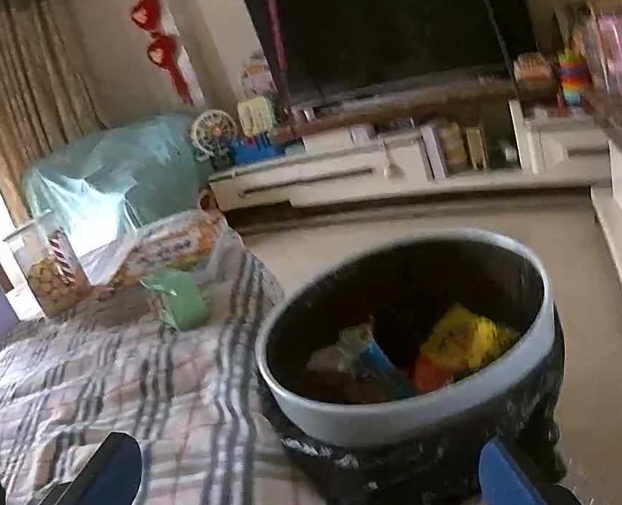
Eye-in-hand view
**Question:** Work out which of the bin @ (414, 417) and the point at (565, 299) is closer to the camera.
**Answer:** bin @ (414, 417)

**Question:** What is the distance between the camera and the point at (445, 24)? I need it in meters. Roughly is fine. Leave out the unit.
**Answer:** 1.5

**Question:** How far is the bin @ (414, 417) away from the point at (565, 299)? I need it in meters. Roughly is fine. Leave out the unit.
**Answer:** 1.0

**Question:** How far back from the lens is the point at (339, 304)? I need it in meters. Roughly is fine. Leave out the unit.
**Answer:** 0.4

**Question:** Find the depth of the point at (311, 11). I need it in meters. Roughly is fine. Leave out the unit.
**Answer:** 1.8

